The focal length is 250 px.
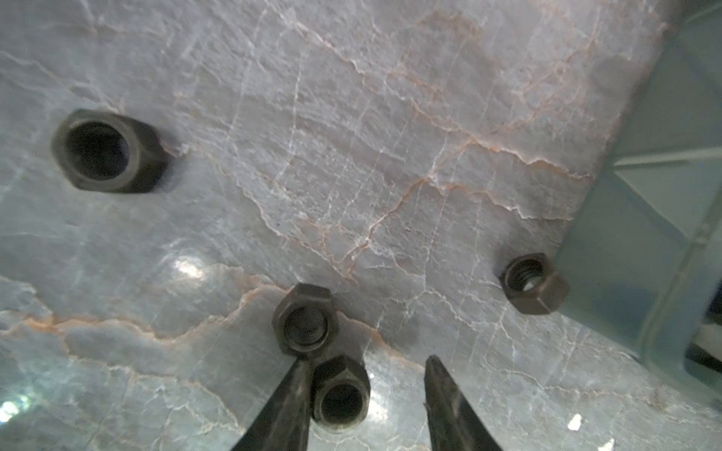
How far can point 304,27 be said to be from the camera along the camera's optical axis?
86 millimetres

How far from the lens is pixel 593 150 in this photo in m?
0.115

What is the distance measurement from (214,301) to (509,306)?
12.2 centimetres

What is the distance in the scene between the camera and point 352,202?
0.314ft

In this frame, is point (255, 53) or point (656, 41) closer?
point (255, 53)

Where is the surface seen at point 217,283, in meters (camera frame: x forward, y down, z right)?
(0.089, 0.020, -0.054)

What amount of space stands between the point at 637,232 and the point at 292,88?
0.417ft

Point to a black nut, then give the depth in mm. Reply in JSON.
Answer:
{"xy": [339, 398], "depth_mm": 95}

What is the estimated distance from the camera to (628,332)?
0.074 meters

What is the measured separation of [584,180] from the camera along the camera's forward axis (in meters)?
0.115

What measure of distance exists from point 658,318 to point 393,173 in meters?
0.087

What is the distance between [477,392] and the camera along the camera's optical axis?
11.6 cm

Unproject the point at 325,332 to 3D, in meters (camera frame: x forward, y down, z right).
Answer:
(0.089, 0.036, -0.015)

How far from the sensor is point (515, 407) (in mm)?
121

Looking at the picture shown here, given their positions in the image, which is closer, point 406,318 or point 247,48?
point 247,48

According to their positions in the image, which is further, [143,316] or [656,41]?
[656,41]

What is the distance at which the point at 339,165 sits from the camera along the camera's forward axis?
0.093 metres

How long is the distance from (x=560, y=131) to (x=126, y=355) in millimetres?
186
